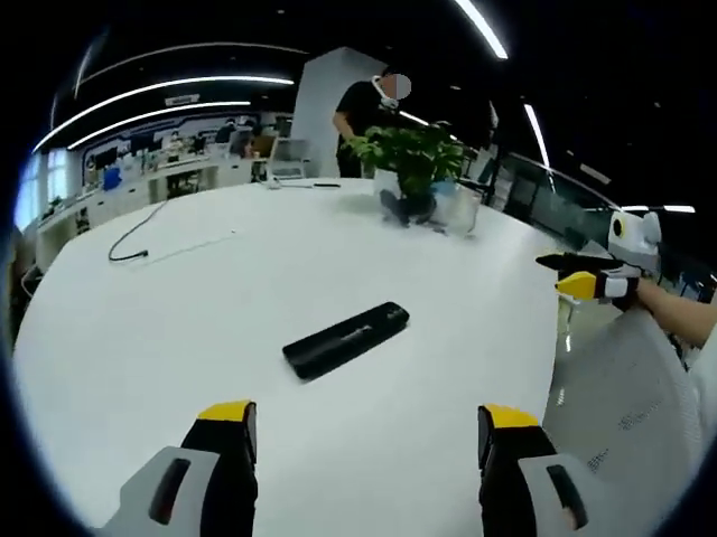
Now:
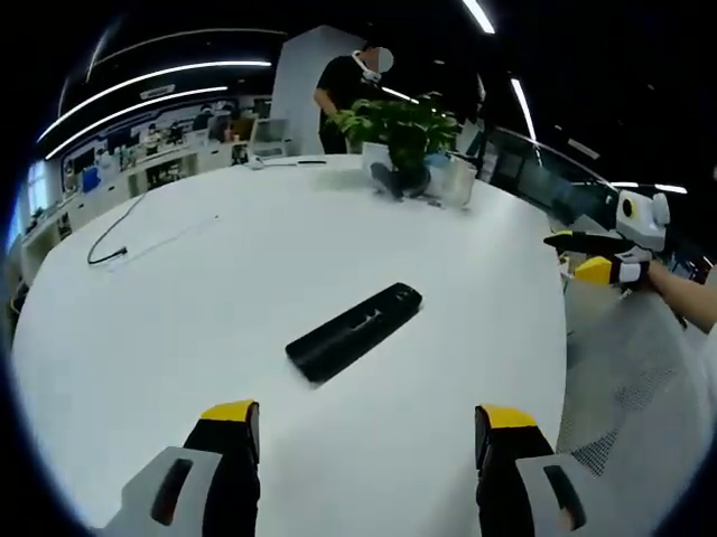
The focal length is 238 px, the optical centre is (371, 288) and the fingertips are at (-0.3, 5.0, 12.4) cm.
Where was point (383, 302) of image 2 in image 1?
[373, 318]
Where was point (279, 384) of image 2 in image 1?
[275, 379]
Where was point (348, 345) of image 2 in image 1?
[339, 351]
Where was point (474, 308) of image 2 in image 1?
[461, 327]
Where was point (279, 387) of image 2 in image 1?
[274, 382]
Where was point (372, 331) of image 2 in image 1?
[361, 341]
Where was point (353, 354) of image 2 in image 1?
[342, 357]
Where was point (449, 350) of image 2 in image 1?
[431, 363]
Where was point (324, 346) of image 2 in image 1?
[317, 350]
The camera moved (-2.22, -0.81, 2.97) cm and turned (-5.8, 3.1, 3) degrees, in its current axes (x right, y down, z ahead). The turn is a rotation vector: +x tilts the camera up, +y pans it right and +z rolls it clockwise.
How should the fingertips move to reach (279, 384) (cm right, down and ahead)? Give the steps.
Same point in image 1: (275, 379)
Lens distortion: large, but it mostly cancels out here
Without the rotation = (275, 379) rotated by (5.8, -3.1, -3) degrees = (268, 359)
Parallax in y = 359 - 384 = -25 px
Pixels from centre = 359 - 288 = 71 px
Depth = (focal length × move down - pixels from centre × move ahead) / parallax = (238 × (-0.81) - 71 × 2.97) / (-25) = (-192.78 - 210.87) / (-25) = -403.65 / (-25) = 16.1 cm
Right of the camera ≈ -7.1 cm
Down from the camera ≈ 7.4 cm
Offset = (right, down, depth) - fingertips = (-7.1, 7.4, 16.1) - (-0.3, 5.0, 12.4) = (-6.8, 2.4, 3.7) cm
Between the fingers? no
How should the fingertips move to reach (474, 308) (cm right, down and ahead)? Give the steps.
Same point in image 1: (461, 327)
Lens distortion: small
Without the rotation = (461, 327) rotated by (5.8, -3.1, -3) degrees = (447, 298)
Parallax in x = 447 - 474 = -27 px
Pixels from centre = 447 - 371 = 76 px
Depth = (focal length × move right - pixels from centre × move ahead) / parallax = (238 × (-2.22) - 76 × 2.97) / (-27) = (-528.36 - 225.72) / (-27) = -754.08 / (-27) = 27.9 cm
Right of the camera ≈ 12.9 cm
Down from the camera ≈ 2.5 cm
Offset = (right, down, depth) - fingertips = (12.9, 2.5, 27.9) - (-0.3, 5.0, 12.4) = (13.2, -2.5, 15.5) cm
Between the fingers? no
